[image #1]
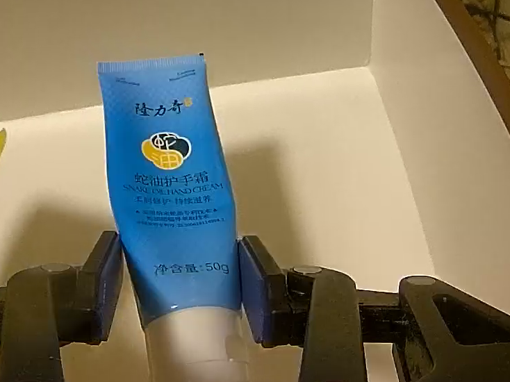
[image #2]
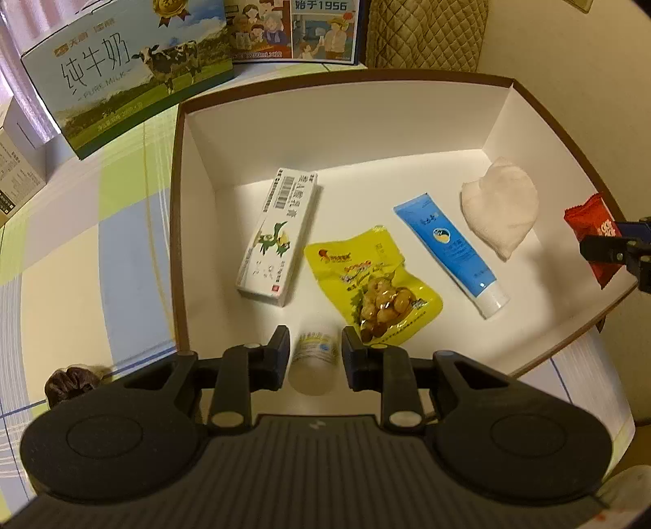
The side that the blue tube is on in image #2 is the right.
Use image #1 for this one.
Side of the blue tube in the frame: left.
